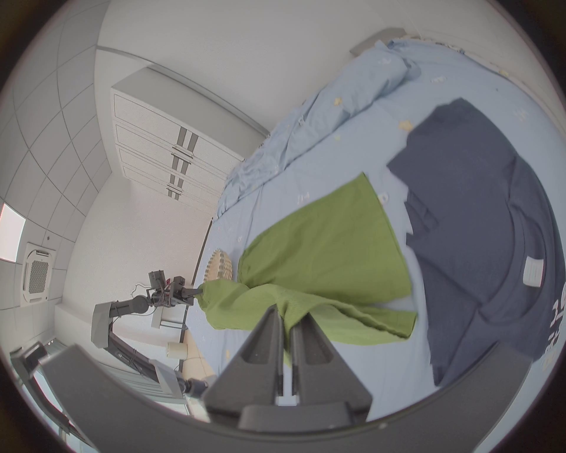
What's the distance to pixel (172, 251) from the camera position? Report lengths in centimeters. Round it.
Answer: Its depth is about 256 cm.
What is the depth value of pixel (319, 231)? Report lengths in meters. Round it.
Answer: Maybe 0.34 m.
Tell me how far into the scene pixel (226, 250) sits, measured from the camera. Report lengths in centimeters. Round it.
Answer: The depth is 81 cm.
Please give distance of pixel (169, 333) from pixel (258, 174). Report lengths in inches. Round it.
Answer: Roughly 151 in in a straight line.
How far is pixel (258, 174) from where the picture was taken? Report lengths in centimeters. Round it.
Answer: Its depth is about 77 cm.
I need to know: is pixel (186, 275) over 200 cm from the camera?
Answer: Yep
